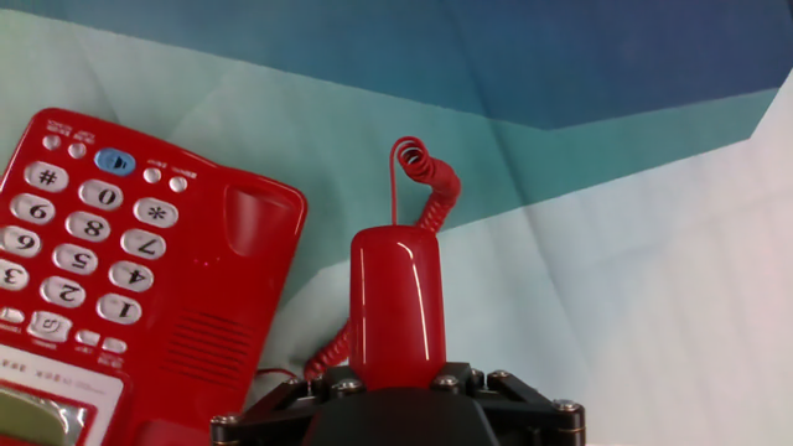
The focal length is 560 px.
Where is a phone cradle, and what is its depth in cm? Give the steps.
Position in the image: (248, 268)
Endpoints: (78, 421), (172, 146)
Span in the image = √((172 − 78)² + (421 − 146)²) = 291 px
Actual span ≈ 15.4 cm
Distance = focal length × actual span ÷ span in the image = 560 × 15.4 ÷ 291 = 29.6 cm
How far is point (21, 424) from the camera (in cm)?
28.7
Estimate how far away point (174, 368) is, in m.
0.305
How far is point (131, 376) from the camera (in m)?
0.299
